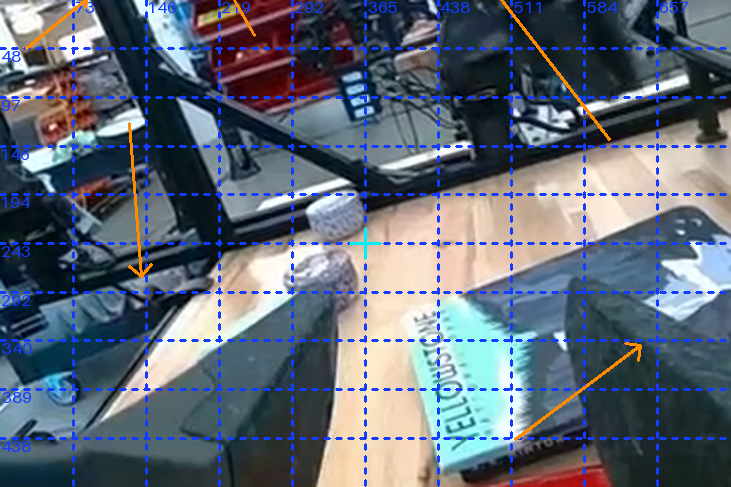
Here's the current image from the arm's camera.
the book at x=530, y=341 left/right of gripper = right
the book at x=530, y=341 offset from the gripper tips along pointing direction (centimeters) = 23.4
